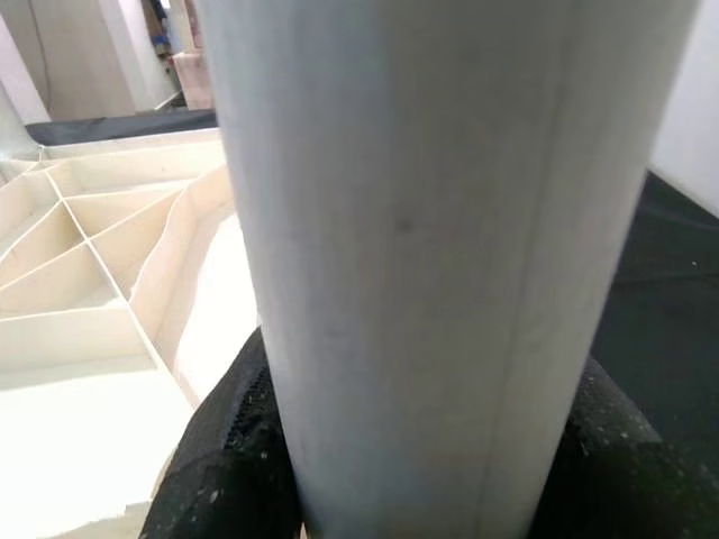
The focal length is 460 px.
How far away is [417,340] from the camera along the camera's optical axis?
0.048 metres

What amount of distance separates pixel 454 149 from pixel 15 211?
16.53 inches

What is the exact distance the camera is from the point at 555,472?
0.060 metres

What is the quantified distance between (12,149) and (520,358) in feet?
1.763

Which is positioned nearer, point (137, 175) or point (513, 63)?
point (513, 63)

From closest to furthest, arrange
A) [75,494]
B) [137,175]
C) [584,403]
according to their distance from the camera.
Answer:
[584,403], [75,494], [137,175]

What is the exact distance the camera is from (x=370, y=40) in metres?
0.035

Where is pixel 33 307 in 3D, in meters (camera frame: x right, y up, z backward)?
(-0.185, -0.025, -0.256)

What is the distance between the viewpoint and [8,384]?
22.8 cm

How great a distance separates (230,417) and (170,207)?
0.990 feet

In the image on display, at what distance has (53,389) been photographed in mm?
224

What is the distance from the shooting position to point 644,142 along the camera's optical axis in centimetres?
4.3

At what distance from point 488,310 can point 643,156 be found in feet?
0.070

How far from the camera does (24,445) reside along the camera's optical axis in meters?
0.200

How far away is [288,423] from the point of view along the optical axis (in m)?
0.058

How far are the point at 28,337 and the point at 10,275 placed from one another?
0.214ft

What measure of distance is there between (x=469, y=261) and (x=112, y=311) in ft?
0.797

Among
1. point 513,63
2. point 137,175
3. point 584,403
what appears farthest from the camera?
point 137,175

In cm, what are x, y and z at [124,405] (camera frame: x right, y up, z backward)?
(-11.1, -6.7, -21.3)

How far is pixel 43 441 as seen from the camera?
0.658 feet

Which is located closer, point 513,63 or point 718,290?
point 513,63

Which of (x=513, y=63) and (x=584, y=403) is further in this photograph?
(x=584, y=403)

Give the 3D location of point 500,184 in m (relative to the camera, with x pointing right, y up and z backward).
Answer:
(0.012, 0.007, -0.040)
